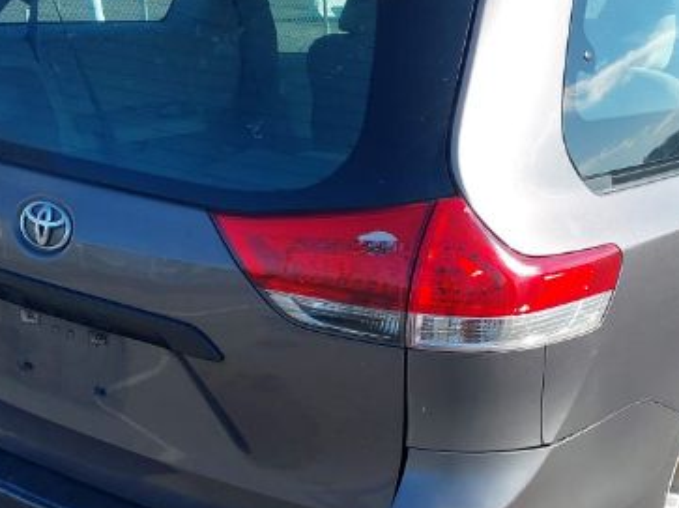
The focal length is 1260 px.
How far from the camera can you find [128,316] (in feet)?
8.14

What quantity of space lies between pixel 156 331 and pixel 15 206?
1.36ft

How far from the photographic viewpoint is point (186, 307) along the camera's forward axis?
2.40 metres

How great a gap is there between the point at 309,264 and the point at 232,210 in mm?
193

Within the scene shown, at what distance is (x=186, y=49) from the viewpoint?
264 centimetres

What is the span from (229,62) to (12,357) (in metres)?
0.78

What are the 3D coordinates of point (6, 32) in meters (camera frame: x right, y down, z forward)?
(-0.75, -0.50, 2.93)

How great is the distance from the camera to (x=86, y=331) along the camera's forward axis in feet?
8.49

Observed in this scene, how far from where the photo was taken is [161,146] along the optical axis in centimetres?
252

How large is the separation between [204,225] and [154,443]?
48 cm

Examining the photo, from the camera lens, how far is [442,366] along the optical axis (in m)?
2.23

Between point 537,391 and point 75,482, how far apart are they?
1.03 m

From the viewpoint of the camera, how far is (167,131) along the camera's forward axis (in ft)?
8.34

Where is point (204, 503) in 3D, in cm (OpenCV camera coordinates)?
(-26, 49, 252)

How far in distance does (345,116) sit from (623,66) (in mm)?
732

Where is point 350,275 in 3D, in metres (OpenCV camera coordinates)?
(0.02, 0.04, 2.25)

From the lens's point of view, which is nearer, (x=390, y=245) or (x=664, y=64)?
(x=390, y=245)

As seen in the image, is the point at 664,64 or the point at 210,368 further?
the point at 664,64

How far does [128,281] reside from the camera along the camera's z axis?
2.46 metres

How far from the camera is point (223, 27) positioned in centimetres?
261
